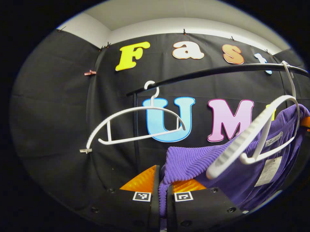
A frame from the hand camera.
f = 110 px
1. I need to know if the spot at <162, 145> is closer than 10 inches to the camera. (Y/N)
N
2. Which is the more distant of the spot at <165, 91> and the spot at <99, 111>?
spot at <99, 111>
3. What distance separates the spot at <122, 172> from the spot at <76, 94>? I need it in inches. Number only.
31.5
4. Calculate the distance from the spot at <162, 138> to the spot at <165, 91>. I need it in inches. Number only.
12.9
5. What distance is there between the spot at <99, 111> and the spot at <161, 145>? I need it in inches. Number only.
22.1
